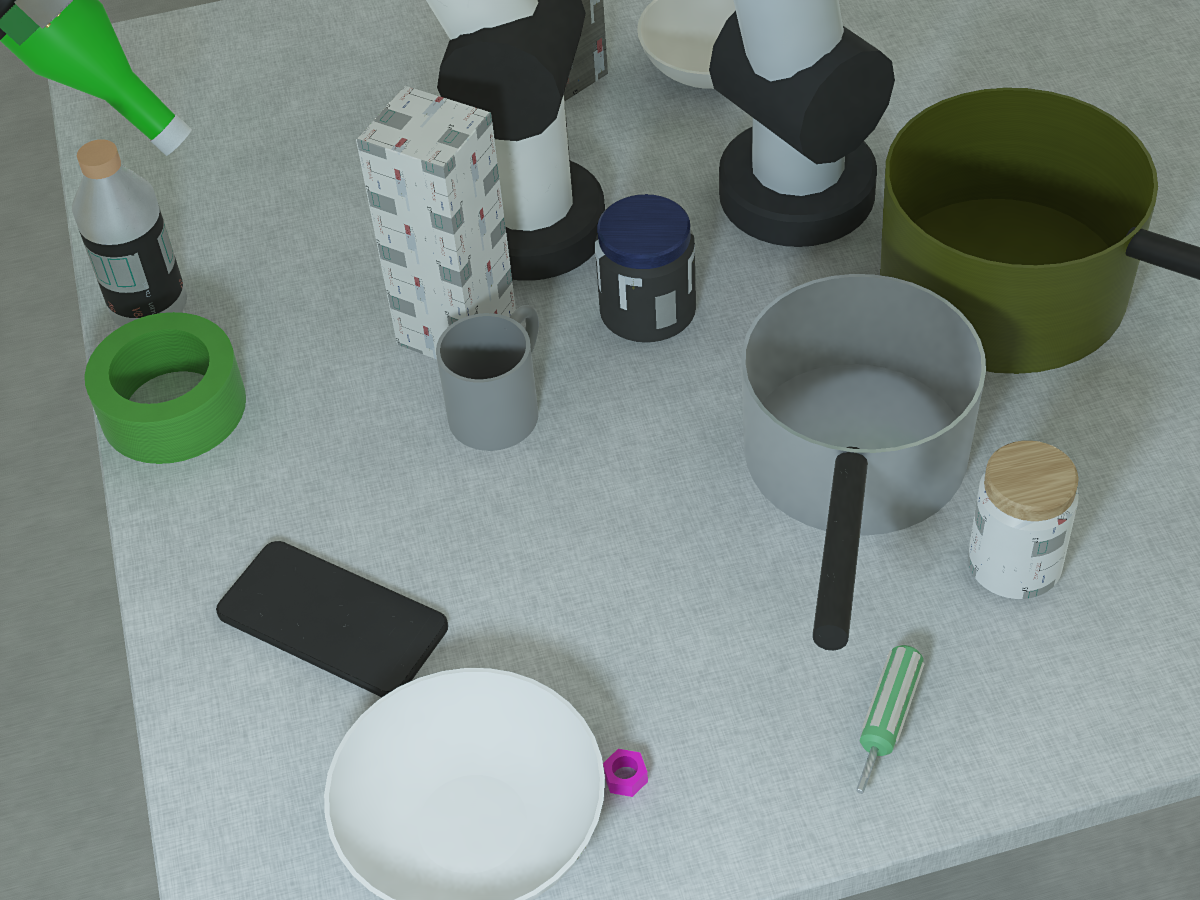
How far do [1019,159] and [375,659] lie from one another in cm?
66.0

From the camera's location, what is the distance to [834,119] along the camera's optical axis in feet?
4.67

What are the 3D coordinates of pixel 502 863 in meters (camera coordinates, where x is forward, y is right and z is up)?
(1.168, -0.061, -0.260)

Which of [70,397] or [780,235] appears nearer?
[780,235]

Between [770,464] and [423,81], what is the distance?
572 mm

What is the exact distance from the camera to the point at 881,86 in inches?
56.60

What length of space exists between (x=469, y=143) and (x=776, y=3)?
0.806 feet

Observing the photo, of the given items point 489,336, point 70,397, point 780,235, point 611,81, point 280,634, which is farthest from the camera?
point 70,397

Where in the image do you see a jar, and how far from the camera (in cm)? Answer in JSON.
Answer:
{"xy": [1023, 519], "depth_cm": 121.1}

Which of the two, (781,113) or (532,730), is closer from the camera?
(532,730)

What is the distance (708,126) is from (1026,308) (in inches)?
15.03

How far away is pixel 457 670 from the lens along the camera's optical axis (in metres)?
1.21

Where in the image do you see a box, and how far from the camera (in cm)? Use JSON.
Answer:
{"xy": [436, 215], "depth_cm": 132.2}

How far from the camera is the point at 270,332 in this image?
58.40 inches

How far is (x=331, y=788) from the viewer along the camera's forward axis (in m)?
1.16

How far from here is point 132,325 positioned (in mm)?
1429

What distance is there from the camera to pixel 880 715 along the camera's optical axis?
1.20 m

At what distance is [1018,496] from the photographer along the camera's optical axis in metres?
1.21

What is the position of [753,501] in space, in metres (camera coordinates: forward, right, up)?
(1.348, 0.111, -0.037)
